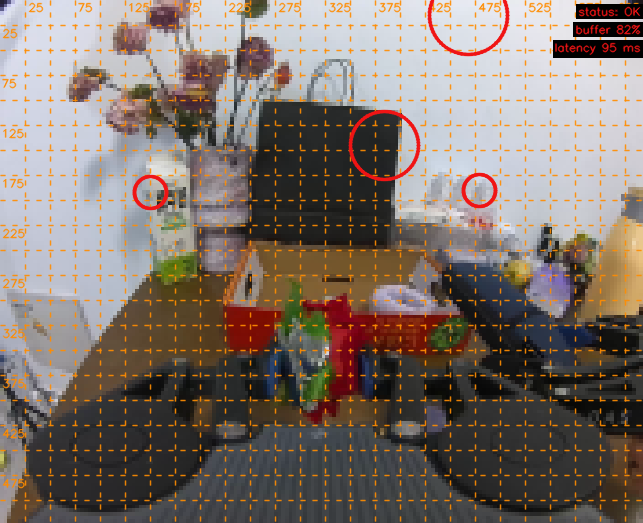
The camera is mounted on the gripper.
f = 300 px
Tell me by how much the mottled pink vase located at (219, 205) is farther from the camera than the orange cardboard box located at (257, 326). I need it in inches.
Approximately 6.1 inches

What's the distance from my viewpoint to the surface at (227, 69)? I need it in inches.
Approximately 14.2 inches

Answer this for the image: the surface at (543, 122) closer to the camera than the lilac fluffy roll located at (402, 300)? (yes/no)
No

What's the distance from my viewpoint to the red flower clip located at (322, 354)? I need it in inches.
Approximately 4.6 inches

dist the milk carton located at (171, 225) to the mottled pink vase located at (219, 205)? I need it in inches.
Approximately 3.7 inches

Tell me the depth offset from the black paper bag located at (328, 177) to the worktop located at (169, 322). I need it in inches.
Approximately -4.5 inches

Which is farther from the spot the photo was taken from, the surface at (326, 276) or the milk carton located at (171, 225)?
The surface at (326, 276)

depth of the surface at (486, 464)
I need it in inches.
Approximately 1.7 inches

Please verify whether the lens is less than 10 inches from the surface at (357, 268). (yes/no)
No

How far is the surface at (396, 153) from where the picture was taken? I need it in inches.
Approximately 19.4 inches

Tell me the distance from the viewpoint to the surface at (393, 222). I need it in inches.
Approximately 22.0 inches

